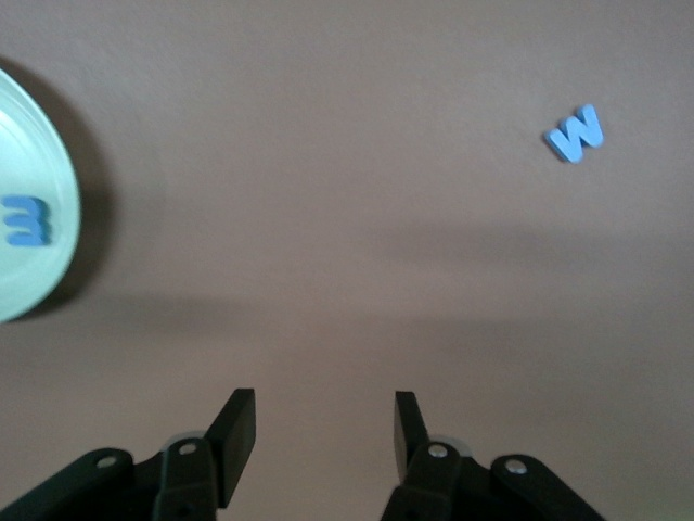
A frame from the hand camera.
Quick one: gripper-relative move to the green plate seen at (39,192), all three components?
The fingertips need to go 21 cm to the left, 10 cm up and 15 cm forward.
